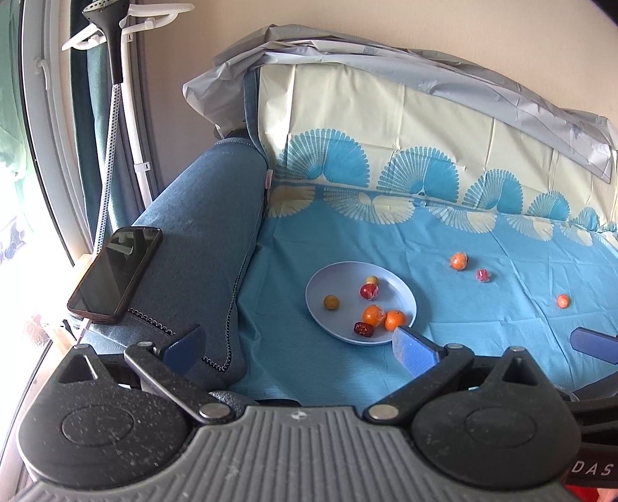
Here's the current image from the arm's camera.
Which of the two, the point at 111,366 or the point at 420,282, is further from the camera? the point at 420,282
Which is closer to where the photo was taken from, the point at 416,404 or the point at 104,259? the point at 416,404
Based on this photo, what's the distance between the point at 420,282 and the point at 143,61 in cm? 112.4 cm
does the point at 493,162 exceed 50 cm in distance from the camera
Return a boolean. true
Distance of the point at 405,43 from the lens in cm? 69.3 cm
